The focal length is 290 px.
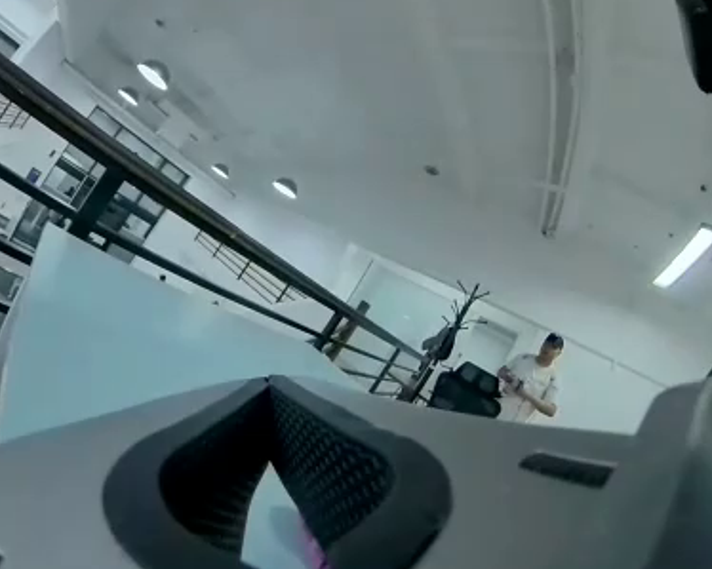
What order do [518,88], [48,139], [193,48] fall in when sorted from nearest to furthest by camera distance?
[518,88]
[193,48]
[48,139]

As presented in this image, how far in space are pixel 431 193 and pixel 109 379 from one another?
17.157 ft

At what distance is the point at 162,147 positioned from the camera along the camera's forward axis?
4.838m

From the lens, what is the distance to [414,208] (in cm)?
505.5

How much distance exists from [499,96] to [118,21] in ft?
18.118

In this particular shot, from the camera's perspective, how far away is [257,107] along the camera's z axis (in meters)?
4.157

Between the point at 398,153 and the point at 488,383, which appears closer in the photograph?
the point at 488,383

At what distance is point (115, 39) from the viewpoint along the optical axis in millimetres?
2626

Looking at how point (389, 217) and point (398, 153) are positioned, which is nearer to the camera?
point (398, 153)

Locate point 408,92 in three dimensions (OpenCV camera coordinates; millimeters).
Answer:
(734, -2219, 3025)

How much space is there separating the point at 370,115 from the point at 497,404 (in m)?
3.688

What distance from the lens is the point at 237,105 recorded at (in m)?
4.221

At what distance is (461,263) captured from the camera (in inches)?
184.94

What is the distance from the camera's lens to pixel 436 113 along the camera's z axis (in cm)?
317.9

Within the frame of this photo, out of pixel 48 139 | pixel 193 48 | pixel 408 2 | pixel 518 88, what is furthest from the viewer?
pixel 48 139

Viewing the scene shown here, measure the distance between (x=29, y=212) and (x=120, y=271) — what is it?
7146mm

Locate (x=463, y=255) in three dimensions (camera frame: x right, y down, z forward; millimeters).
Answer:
(1725, -417, 4692)

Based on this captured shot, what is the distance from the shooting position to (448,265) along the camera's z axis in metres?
4.773

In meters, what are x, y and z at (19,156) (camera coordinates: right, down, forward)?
(-6.968, -2.446, 3.025)

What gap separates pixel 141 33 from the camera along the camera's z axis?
2612 mm

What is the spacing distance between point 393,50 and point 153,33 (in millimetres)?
3765

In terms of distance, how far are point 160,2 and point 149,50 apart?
132.1cm

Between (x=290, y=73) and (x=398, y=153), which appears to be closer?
(x=290, y=73)
